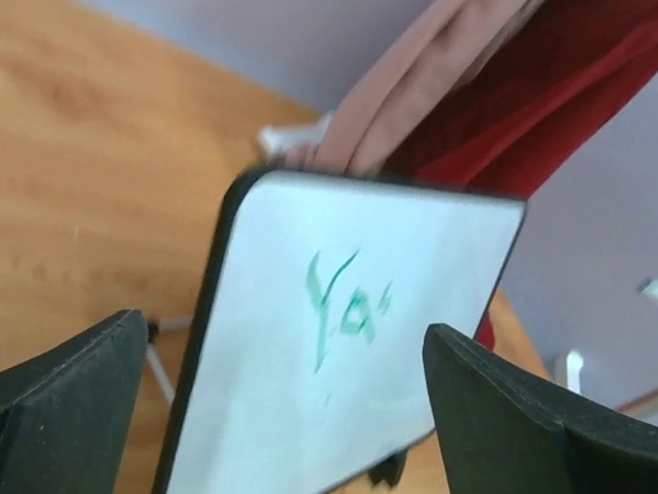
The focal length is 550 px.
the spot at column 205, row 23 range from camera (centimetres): 64
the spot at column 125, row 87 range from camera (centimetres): 50
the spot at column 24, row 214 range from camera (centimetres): 35
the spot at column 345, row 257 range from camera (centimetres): 26
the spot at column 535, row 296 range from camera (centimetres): 91
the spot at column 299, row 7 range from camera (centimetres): 67
